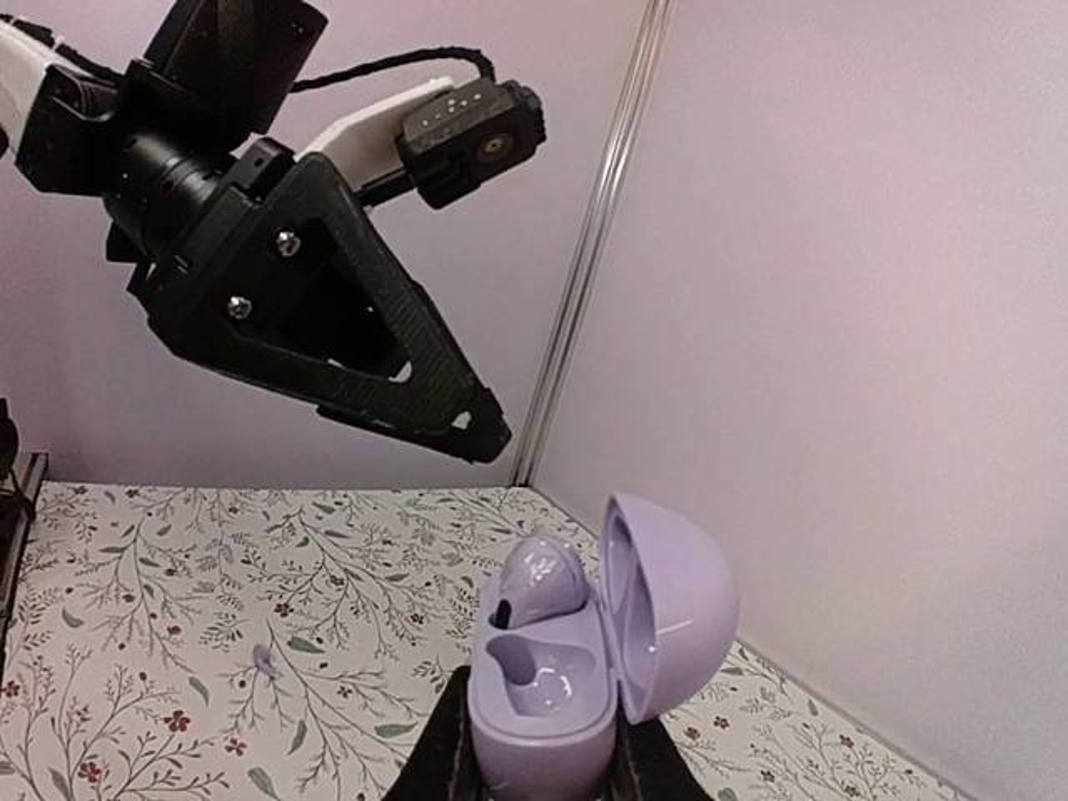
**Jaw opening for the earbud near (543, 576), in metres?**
Approx. 0.013 m.

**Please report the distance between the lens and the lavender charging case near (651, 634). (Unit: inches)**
Approx. 2.6 in.

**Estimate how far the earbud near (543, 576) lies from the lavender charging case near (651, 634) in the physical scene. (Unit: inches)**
Approx. 0.8 in.

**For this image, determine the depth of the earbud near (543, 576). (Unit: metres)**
Approx. 0.083 m.

